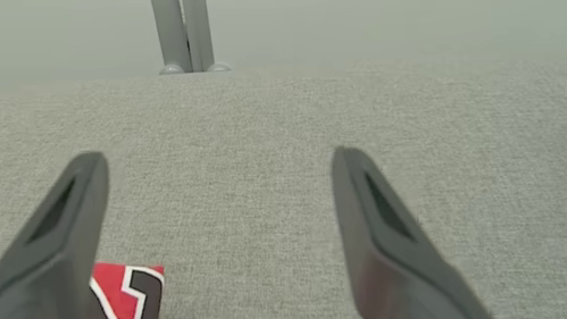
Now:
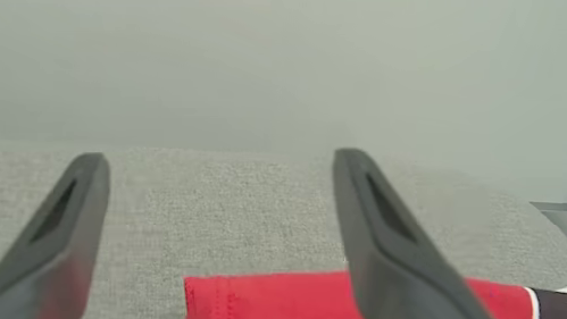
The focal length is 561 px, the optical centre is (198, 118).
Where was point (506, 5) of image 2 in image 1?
out of view
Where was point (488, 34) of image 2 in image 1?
out of view
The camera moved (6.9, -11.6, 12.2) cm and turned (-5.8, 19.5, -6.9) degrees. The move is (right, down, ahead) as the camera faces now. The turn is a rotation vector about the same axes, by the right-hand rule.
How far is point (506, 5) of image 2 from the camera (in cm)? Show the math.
In image 1: out of view, so can't triangulate
Estimated depth ≈ 64.2 cm
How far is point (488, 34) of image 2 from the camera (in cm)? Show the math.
In image 1: out of view, so can't triangulate
Estimated depth ≈ 66.1 cm
